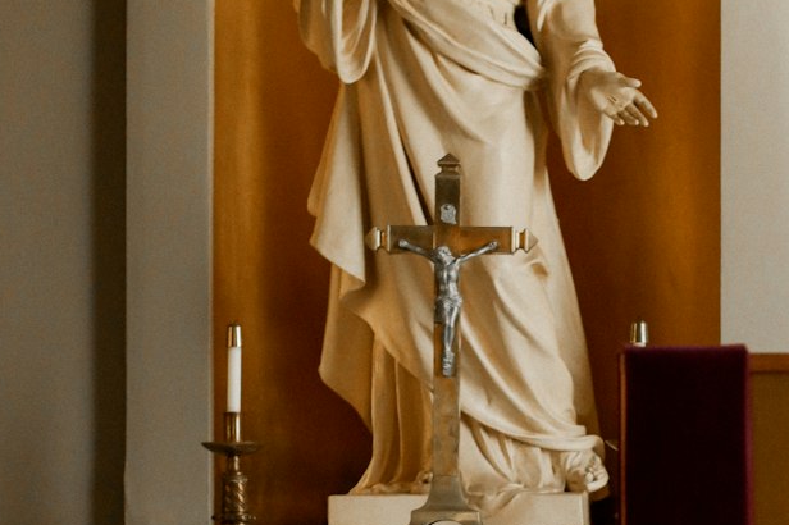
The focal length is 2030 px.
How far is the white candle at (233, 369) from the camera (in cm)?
366.6
